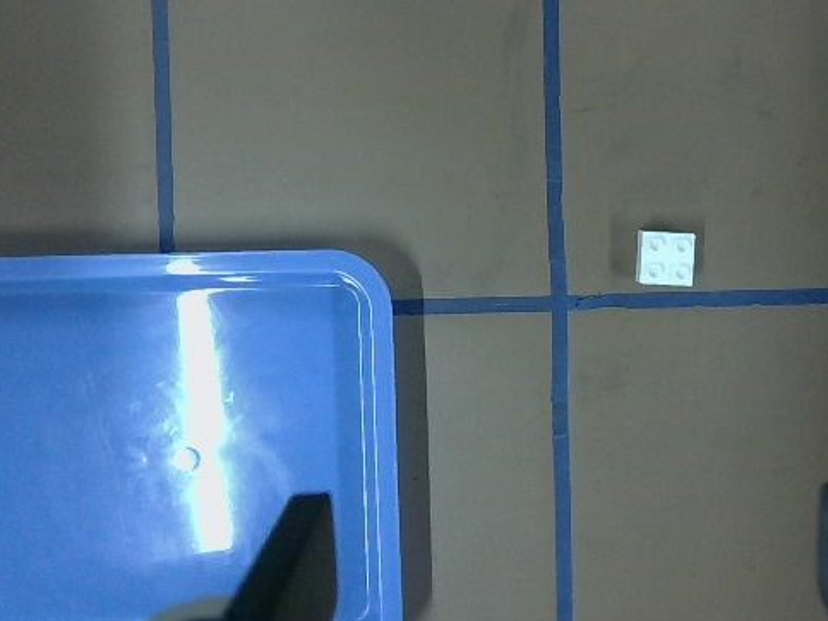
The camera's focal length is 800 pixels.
- Would a ruler show the white block as wider than 5 cm?
[A] No
[B] Yes
- [A] No
- Say the depth of the white block.
[A] 91 cm
[B] 48 cm
- [B] 48 cm
